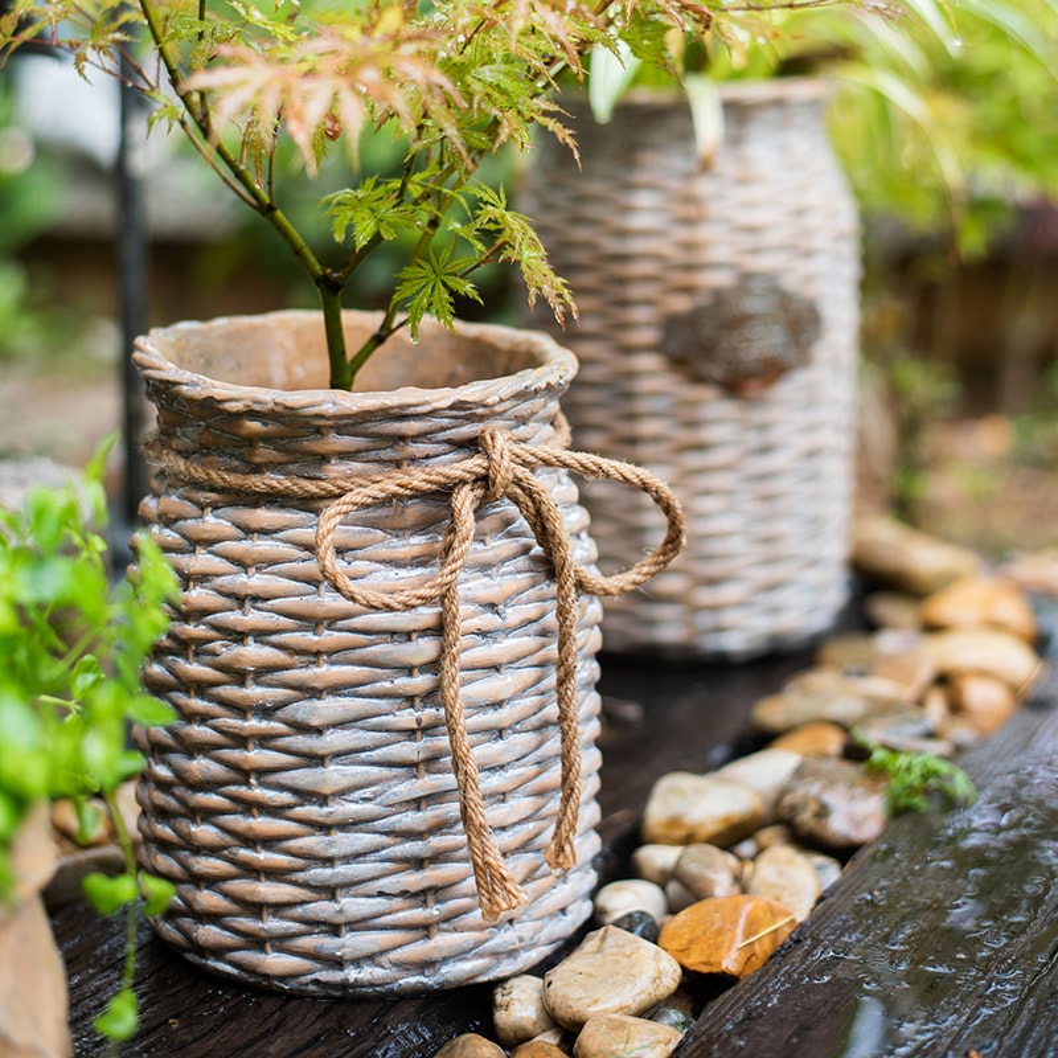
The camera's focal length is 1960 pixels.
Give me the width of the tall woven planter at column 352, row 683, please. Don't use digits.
Five inches
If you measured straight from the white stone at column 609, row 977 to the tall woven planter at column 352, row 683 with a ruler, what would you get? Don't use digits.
Five inches
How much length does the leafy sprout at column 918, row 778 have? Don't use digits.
Two inches
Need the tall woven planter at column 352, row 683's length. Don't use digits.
Eight inches
